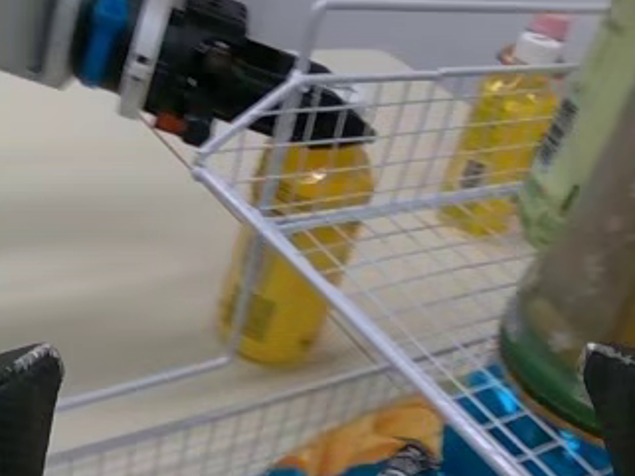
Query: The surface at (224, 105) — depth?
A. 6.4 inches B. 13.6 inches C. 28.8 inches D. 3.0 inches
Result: B.
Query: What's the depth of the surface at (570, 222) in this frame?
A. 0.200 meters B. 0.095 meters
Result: A.
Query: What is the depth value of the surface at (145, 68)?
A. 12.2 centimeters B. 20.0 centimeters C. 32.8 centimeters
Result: C.
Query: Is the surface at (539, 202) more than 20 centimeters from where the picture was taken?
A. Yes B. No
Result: A.
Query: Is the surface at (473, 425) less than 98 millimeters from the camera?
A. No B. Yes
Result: A.
